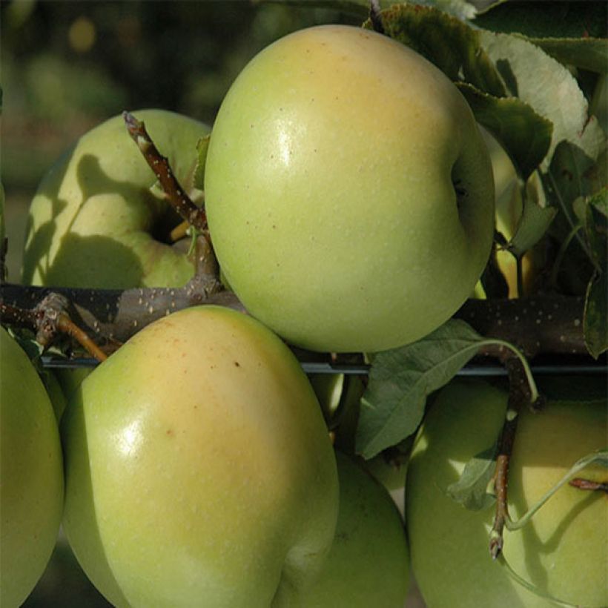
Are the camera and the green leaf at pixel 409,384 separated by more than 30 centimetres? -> Yes
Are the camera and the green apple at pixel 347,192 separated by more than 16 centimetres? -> Yes
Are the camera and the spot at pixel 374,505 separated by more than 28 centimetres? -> Yes
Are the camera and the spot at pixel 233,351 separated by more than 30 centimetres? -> Yes
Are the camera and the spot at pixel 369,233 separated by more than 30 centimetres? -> Yes
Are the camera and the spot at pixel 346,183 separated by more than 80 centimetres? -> No
